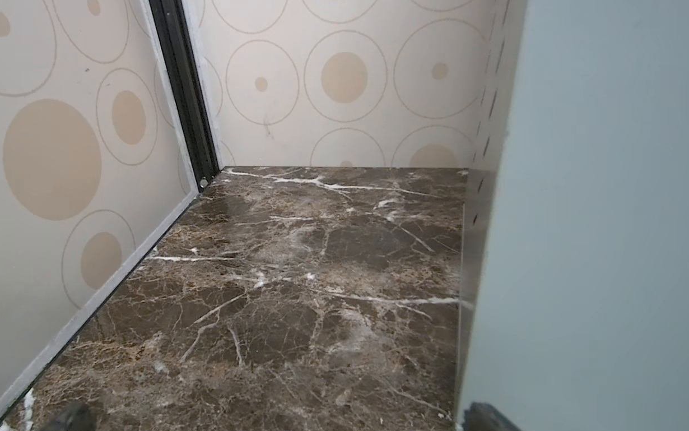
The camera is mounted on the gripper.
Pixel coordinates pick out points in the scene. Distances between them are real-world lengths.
Straight-line distance, the point at (170, 107) to the point at (336, 378): 40.7 cm.
The range from the camera to the point at (170, 107) is 47.8 cm.
The depth of the point at (584, 96) is 11.3 cm.
In this image, the depth of the point at (336, 378) is roughly 24.0 cm.
